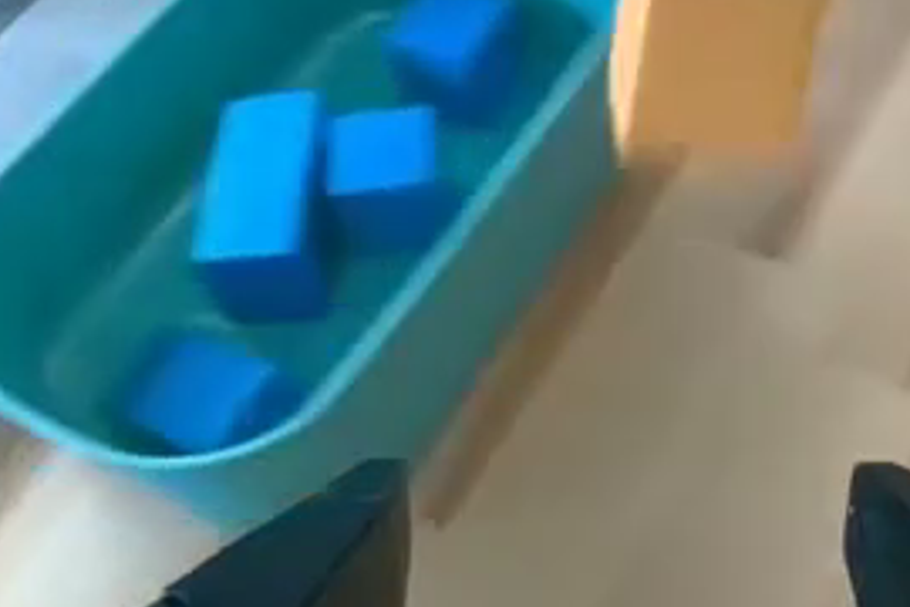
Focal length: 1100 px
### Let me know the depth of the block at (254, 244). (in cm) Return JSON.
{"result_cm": 28.8}

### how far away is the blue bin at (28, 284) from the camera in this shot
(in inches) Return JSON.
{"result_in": 11.9}

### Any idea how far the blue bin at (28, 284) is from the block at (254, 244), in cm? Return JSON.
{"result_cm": 7.0}

